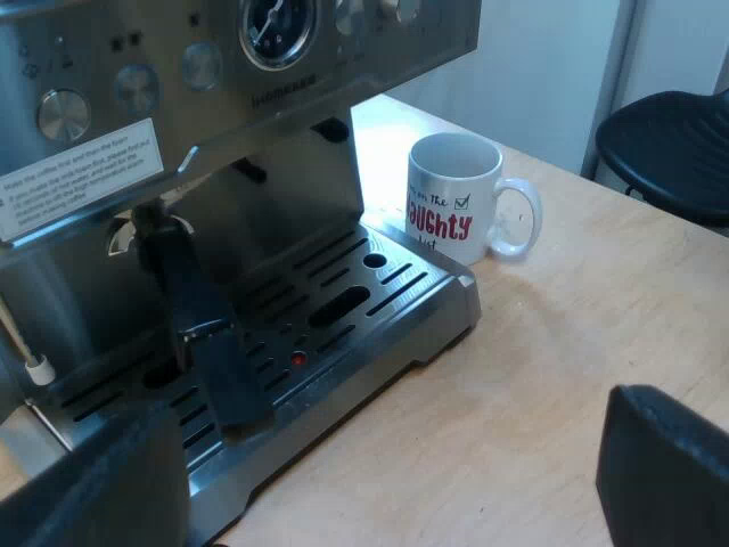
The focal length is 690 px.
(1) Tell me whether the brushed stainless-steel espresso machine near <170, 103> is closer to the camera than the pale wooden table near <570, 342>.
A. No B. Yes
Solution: B
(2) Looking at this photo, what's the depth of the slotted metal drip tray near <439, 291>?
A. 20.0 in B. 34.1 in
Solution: A
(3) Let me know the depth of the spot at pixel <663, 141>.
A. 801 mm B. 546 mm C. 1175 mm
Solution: C
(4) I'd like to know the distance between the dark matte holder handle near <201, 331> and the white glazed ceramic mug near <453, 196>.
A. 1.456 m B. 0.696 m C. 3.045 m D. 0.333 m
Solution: D
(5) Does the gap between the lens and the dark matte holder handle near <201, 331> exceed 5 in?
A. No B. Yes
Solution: B
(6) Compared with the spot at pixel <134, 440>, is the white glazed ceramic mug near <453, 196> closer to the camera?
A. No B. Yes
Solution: A
